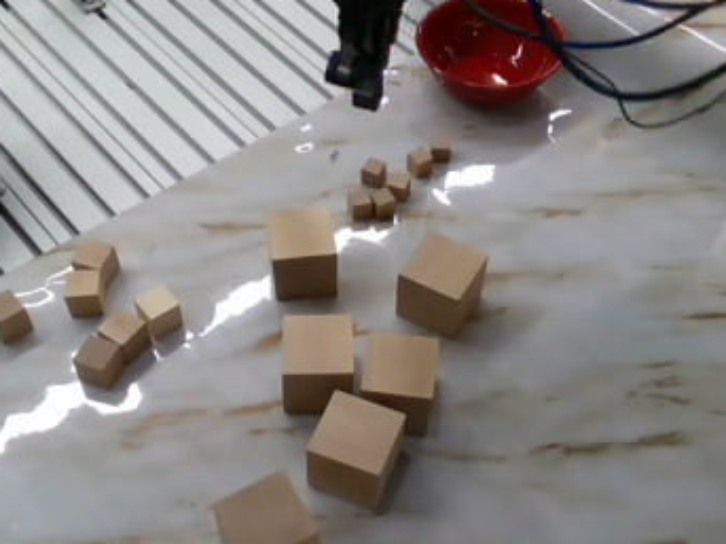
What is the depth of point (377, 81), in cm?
74.5
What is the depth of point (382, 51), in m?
0.706
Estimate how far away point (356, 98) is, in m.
0.758
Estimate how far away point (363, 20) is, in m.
0.660
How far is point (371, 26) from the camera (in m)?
0.670
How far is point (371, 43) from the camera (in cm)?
68.8
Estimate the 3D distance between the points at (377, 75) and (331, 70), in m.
0.063
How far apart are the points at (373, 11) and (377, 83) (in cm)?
8.8
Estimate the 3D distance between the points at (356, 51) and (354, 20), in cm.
2.2
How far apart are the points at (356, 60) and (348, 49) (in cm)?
1.4
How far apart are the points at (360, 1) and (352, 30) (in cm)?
2.7
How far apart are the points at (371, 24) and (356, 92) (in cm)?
8.8
